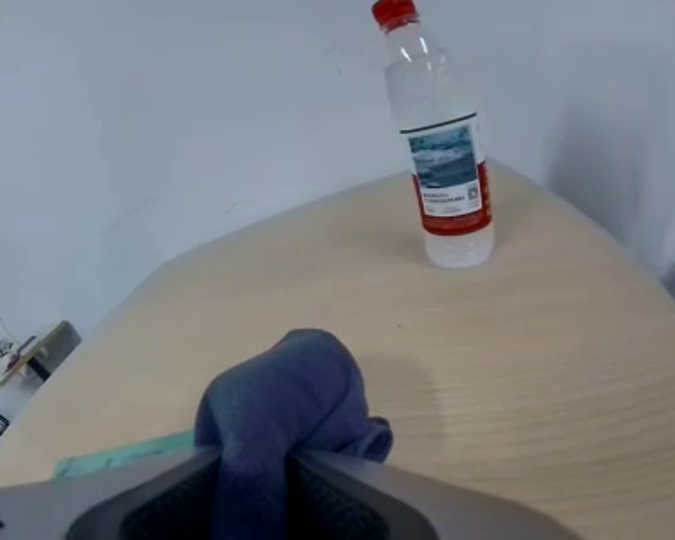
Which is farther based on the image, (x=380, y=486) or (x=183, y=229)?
(x=183, y=229)

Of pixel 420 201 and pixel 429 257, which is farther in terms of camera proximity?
pixel 429 257

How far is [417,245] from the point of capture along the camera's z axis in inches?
12.66

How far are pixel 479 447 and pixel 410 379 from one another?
0.203ft

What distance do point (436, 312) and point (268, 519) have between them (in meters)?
0.19

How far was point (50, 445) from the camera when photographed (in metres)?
0.17

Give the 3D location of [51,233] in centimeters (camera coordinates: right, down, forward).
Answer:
(-124.1, -24.2, 76.2)

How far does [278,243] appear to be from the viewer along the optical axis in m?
0.49

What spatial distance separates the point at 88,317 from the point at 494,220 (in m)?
1.68

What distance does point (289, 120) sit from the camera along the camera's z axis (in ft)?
1.95

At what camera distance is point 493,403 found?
141 mm

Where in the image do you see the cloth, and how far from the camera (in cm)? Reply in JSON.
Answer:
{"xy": [276, 421], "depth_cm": 9.2}

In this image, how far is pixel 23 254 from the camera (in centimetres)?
82.0

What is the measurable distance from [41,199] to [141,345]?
1080mm

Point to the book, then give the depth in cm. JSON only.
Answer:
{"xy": [118, 454], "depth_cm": 12.2}

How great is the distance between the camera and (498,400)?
14.2 centimetres

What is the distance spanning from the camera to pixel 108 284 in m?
0.88

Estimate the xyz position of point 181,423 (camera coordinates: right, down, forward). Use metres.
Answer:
(-0.133, 0.136, 0.182)

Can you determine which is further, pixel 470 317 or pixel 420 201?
pixel 420 201
